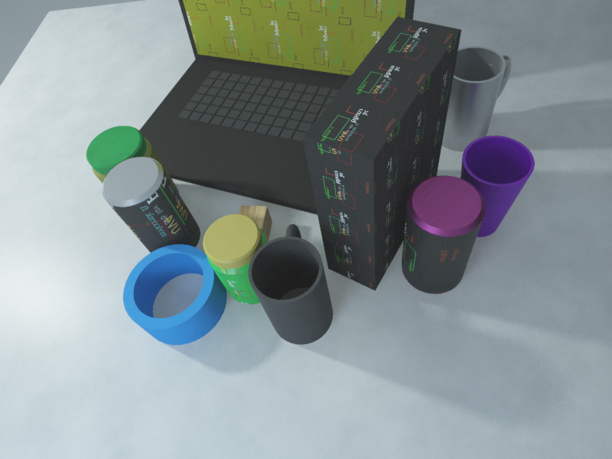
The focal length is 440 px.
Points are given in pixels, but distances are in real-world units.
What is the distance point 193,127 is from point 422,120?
384mm

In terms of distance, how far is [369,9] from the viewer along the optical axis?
0.567 m

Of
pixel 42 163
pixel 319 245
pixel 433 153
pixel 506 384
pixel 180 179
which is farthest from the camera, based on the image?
pixel 42 163

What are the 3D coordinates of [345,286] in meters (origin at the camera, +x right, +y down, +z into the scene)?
(0.044, 0.063, 0.484)

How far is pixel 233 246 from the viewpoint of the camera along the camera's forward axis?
0.416 metres

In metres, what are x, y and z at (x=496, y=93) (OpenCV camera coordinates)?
(0.220, -0.156, 0.503)

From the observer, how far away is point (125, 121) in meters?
0.693

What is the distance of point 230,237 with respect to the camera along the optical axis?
42.2 cm

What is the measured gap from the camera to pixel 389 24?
1.872 ft

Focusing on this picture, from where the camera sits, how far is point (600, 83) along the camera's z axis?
59.8 centimetres

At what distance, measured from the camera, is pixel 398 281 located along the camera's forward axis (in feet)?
1.570

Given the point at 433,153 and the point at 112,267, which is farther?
the point at 112,267

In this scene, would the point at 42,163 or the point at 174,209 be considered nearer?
the point at 174,209

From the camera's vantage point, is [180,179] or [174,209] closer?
[174,209]

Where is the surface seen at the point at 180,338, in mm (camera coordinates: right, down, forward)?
(-131, 114, 458)

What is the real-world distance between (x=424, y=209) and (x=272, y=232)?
214mm

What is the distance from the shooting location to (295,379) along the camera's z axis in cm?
43.5

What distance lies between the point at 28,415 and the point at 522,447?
0.480 m

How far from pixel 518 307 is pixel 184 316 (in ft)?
1.106

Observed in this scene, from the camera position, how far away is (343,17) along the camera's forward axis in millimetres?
588

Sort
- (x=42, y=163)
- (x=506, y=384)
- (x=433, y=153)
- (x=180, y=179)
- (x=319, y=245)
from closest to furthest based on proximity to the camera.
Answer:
(x=506, y=384) < (x=433, y=153) < (x=319, y=245) < (x=180, y=179) < (x=42, y=163)

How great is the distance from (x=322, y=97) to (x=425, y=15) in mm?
263

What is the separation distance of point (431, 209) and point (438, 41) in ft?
0.461
